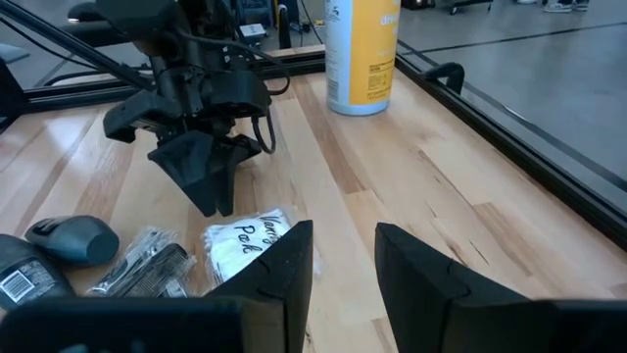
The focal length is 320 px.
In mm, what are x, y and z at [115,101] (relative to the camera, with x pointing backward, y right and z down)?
(-607, -380, -147)

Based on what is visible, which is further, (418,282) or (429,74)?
(429,74)

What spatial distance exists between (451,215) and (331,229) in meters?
0.129

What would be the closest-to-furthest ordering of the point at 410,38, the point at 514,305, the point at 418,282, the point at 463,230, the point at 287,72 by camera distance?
the point at 514,305, the point at 418,282, the point at 463,230, the point at 287,72, the point at 410,38

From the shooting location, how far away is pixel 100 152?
1.541ft

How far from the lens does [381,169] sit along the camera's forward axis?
406mm

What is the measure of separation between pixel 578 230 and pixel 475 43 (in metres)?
3.747

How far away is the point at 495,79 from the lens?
8.852ft

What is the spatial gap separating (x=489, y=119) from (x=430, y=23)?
4264mm

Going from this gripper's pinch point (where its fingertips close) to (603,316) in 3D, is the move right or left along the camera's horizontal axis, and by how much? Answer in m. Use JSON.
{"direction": "right", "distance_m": 0.022}

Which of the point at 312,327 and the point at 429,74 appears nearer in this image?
the point at 312,327

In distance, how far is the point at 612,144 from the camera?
1904mm

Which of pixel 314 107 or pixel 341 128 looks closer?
pixel 341 128

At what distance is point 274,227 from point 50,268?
7.83 inches

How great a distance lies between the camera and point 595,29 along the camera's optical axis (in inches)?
138.99

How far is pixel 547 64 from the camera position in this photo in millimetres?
2913

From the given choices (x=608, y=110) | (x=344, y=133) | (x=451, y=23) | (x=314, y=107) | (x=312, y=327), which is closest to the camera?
(x=312, y=327)

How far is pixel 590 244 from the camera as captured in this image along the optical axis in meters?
0.300

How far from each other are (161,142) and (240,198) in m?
0.116

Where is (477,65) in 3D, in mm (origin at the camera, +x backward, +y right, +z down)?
(-2961, 1535, -1053)

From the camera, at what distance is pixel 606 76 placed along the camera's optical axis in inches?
103.44

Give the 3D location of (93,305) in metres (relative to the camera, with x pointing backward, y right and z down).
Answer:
(-0.036, -0.025, 0.014)

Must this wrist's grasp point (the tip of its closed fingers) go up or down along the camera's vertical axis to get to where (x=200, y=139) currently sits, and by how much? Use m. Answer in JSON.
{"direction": "up", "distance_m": 0.054}

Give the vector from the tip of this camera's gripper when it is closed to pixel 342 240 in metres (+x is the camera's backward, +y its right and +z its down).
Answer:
(-0.211, 0.019, 0.044)

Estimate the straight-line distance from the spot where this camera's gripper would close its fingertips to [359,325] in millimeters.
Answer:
176

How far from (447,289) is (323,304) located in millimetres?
224

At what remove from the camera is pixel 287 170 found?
1.359 feet
